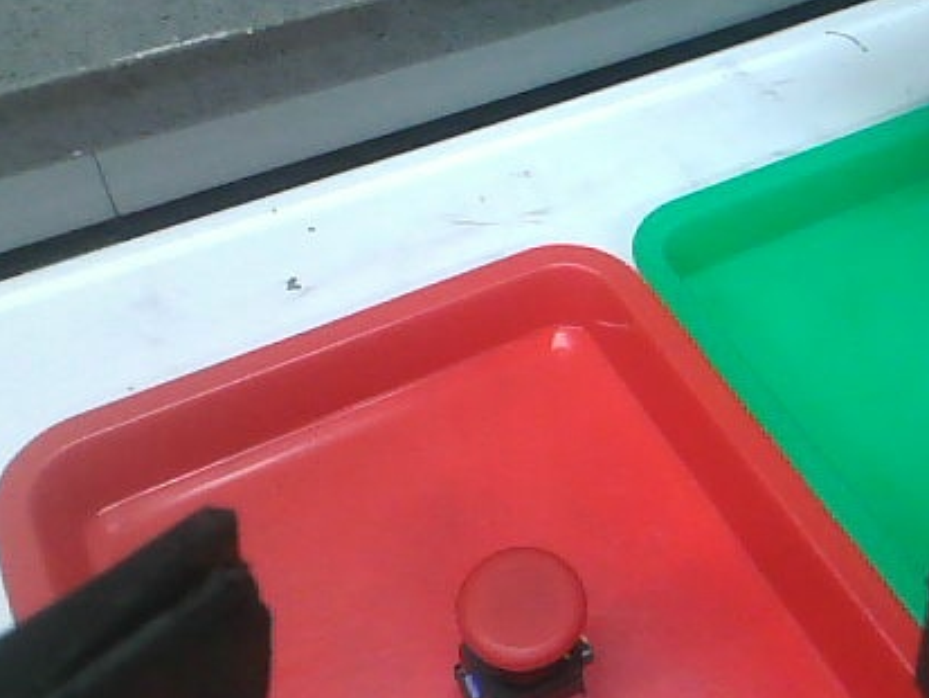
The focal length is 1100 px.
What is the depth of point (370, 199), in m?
0.535
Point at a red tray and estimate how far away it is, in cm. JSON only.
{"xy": [525, 401], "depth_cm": 46.0}
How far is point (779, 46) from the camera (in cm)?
62.7
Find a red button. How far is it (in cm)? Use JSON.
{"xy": [525, 600], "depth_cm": 32.1}
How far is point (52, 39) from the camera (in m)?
0.451
